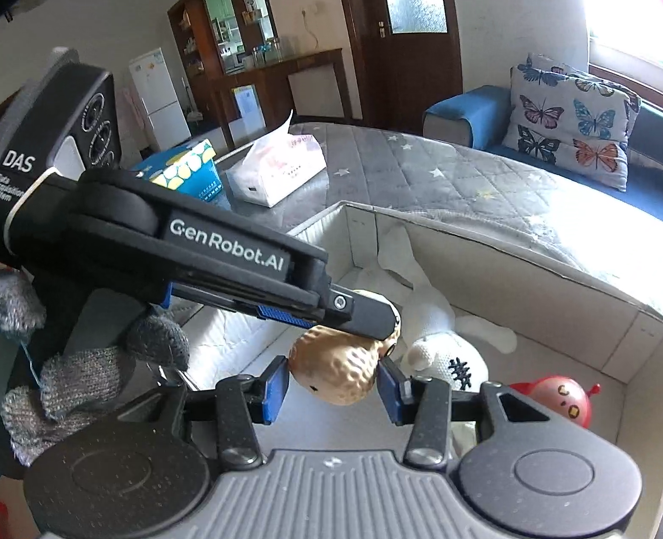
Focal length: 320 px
Question: Checking: how far is point (209, 322) from point (318, 51) in centimetres? Reply in plain English.
Answer: I'd say 243.1 centimeters.

Question: Identify the one closer to the camera: point (525, 304) or point (330, 382). Reply in plain English.
Answer: Point (330, 382) is closest.

Question: distance from camera to point (318, 51) in centimetres? Reply in plain English.
Answer: It's about 195.7 centimeters away.

Question: Estimate how far from the lens point (83, 400) is. [centimetres] Reply in plain English.
Answer: The depth is 8.3 centimeters.

Question: How far would I have to move to get from point (135, 157) to point (248, 179) in a straight line in centimetres? Reply in plain English.
Answer: Around 433.9 centimeters, point to point.

Question: i need the depth for point (248, 179)
[centimetres] Reply in plain English.
Answer: Approximately 39.8 centimeters.

